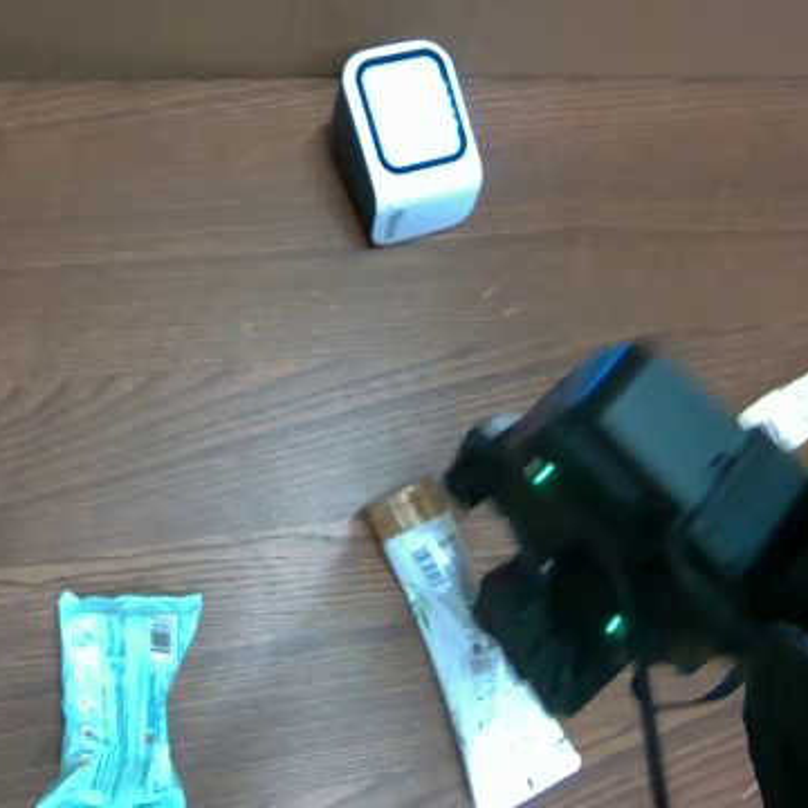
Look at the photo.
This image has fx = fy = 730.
1. How far should the end effector advance along its axis to be level with the package near (126,636)? Measure in centimeters. Digits only.
26.2
2. Compute the lateral displacement of the package near (126,636) from the center of the fingertips. Measure in centimeters. Digits only. Positive means right.
-13.6
